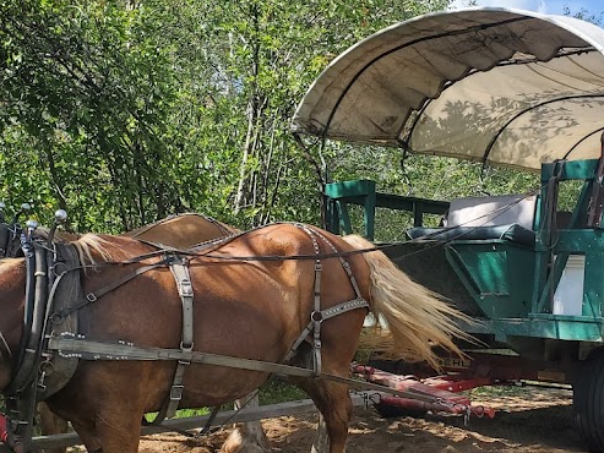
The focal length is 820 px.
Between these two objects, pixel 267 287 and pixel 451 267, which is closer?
pixel 267 287

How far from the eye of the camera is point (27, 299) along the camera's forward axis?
357cm

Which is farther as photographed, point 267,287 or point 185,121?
point 185,121

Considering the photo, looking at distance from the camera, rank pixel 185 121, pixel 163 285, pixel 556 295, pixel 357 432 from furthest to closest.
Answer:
pixel 185 121 → pixel 357 432 → pixel 556 295 → pixel 163 285

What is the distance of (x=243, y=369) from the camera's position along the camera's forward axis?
4.26 meters

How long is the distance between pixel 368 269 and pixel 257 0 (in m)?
4.38

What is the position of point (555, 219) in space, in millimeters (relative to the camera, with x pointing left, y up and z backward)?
(-1782, 44, -5709)

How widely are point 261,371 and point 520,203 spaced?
9.47ft

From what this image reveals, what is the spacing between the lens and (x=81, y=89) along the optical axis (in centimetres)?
710

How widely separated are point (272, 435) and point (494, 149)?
375cm

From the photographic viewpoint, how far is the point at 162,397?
4.03 meters

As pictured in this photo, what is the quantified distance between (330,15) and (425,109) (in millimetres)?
2150

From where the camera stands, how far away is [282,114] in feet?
30.0

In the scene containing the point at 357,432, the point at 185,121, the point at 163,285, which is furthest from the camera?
the point at 185,121

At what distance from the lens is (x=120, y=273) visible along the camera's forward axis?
402cm

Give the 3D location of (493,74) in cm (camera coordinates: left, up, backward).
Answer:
(-171, 135, -738)

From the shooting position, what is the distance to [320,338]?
4810mm

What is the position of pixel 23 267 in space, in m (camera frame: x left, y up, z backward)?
(1.26, -0.19, -3.77)

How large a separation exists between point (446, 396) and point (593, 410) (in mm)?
1196

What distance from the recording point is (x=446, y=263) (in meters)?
6.10

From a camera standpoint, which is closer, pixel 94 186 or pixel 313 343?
pixel 313 343

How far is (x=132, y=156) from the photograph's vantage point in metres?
7.26

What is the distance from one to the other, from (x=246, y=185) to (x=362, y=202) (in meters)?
3.14
